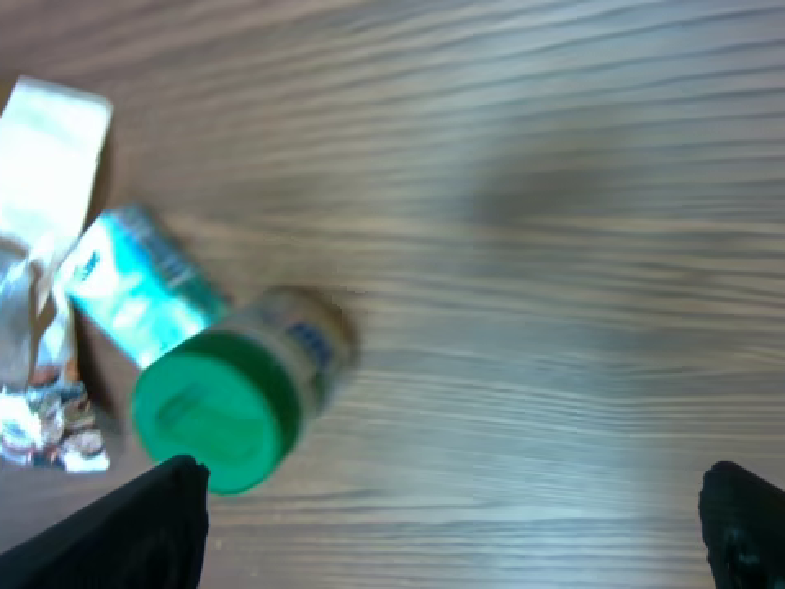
In which lateral direction, left or right, does the green-lidded jar near (234, 391) sit relative to the gripper?
[A] right
[B] left
[B]
